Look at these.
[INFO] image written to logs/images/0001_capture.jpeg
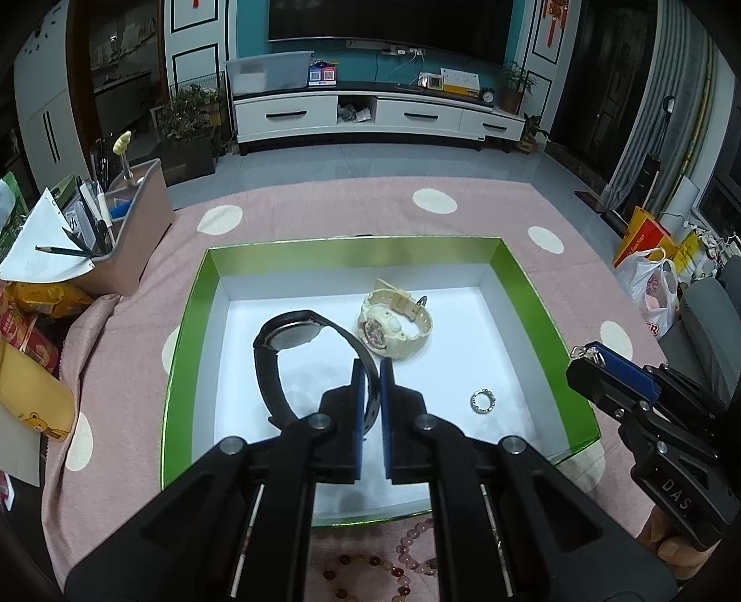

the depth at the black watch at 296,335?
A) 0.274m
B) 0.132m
B
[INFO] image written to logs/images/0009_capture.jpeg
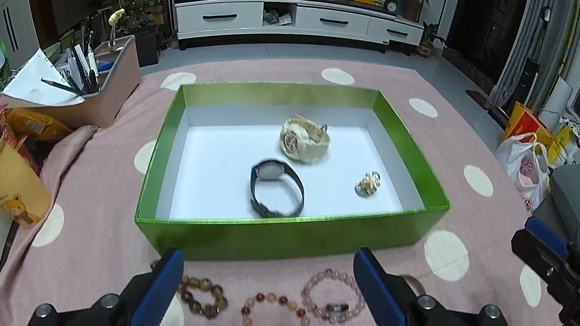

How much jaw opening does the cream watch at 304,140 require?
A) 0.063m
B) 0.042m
A
